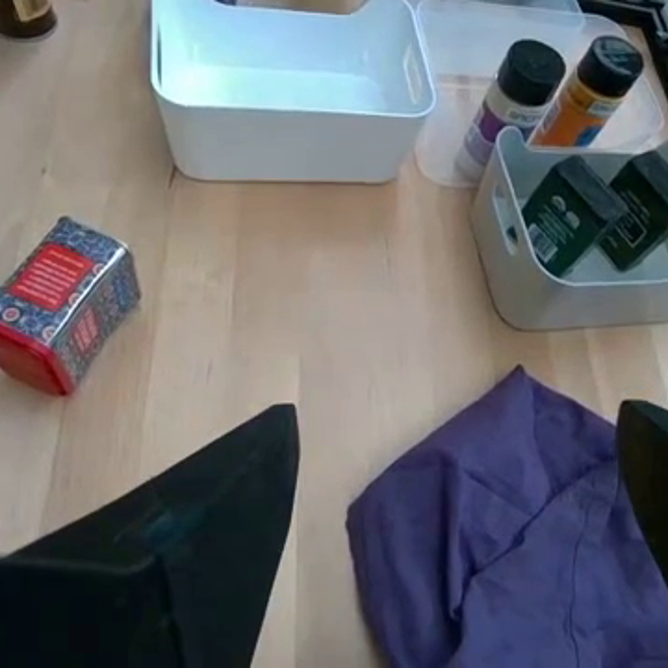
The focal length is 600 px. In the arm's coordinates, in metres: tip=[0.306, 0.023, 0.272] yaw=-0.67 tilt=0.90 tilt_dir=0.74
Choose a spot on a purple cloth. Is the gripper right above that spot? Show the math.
Purple cloth: at (516, 511)
Spot straight below the gripper: (313, 601)
Gap right in the picture: about 0.121 m
Gap up in the picture: about 0.052 m
Picture right, in the arm's axes = (cos(yaw), sin(yaw)) = (cos(-0.67), sin(-0.67)) = (0.784, -0.621)
Picture up, in the arm's axes = (-sin(yaw), cos(yaw)) = (0.621, 0.784)
Move = gap right * picture right + gap up * picture up = 0.121 * (0.784, -0.621) + 0.052 * (0.621, 0.784) = (0.127, -0.034) m
New position = tip + move = (0.306, 0.023) + (0.127, -0.034) = (0.433, -0.011) m
Distance to move = sqrt(0.127^2 + (-0.034)^2) = 0.131 m
Lined up (within 0.02 m)? 0.131 >= 0.02, so no
